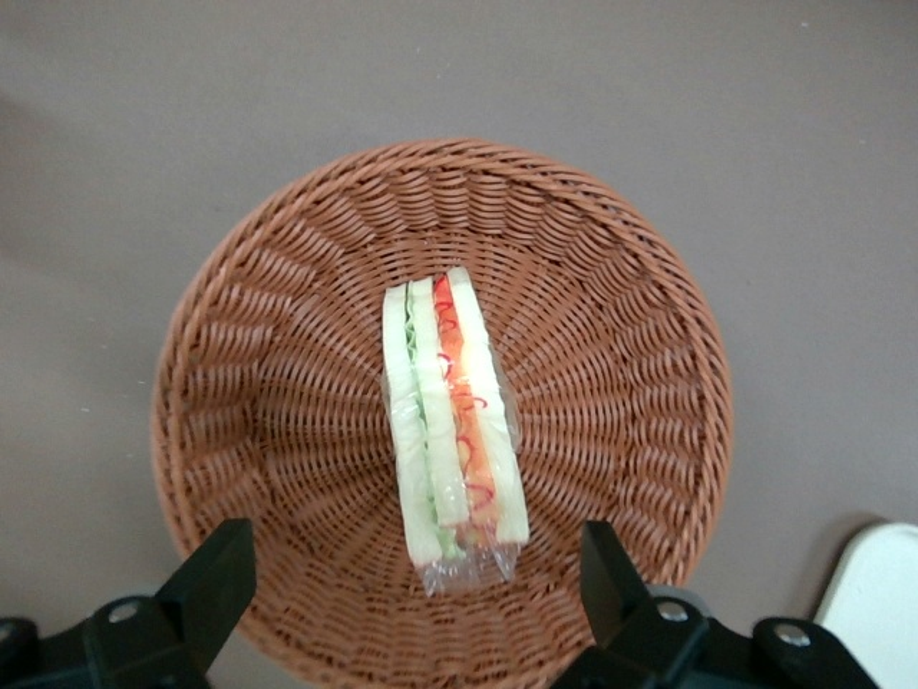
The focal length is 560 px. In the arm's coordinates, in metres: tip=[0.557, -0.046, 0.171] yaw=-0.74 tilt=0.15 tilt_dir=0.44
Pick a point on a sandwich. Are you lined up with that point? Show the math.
Sandwich: pixel (452, 416)
Spot straight below the gripper: (423, 480)
Error right in the image: about 0.012 m
Error up in the image: about 0.024 m
Image right, in the arm's axes = (cos(yaw), sin(yaw)) = (cos(-0.74), sin(-0.74)) = (0.738, -0.674)
Image up, in the arm's axes = (-sin(yaw), cos(yaw)) = (0.674, 0.738)
Move = error right * image right + error up * image up = 0.012 * (0.738, -0.674) + 0.024 * (0.674, 0.738) = (0.025, 0.010) m
Target = tip + move = (0.557, -0.046) + (0.025, 0.010) = (0.582, -0.036) m
Length of the move = sqrt(0.025^2 + 0.010^2) = 0.027 m
Lined up (within 0.02 m)? 0.027 >= 0.02, so no
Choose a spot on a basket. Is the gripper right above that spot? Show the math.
Basket: pixel (287, 287)
Spot straight below the gripper: (423, 480)
Error right in the image: about -0.074 m
Error up in the image: about 0.085 m
Image right, in the arm's axes = (cos(yaw), sin(yaw)) = (cos(-0.74), sin(-0.74)) = (0.738, -0.674)
Image up, in the arm's axes = (-sin(yaw), cos(yaw)) = (0.674, 0.738)
Move = error right * image right + error up * image up = -0.074 * (0.738, -0.674) + 0.085 * (0.674, 0.738) = (0.003, 0.113) m
Target = tip + move = (0.557, -0.046) + (0.003, 0.113) = (0.560, 0.067) m
Length of the move = sqrt(0.003^2 + 0.113^2) = 0.113 m
Lined up (within 0.02 m)? 0.113 >= 0.02, so no
